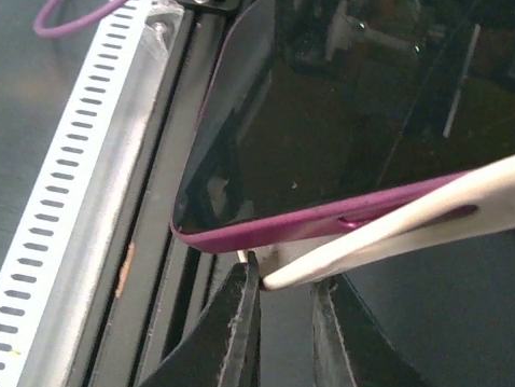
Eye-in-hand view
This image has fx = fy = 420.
<question>After spinning the image a full circle, would the slotted white strip lie right or left of centre?</question>
<answer>left</answer>
<question>Would the slotted white strip have to move rightward in the picture to reach its centre?</question>
<answer>yes</answer>
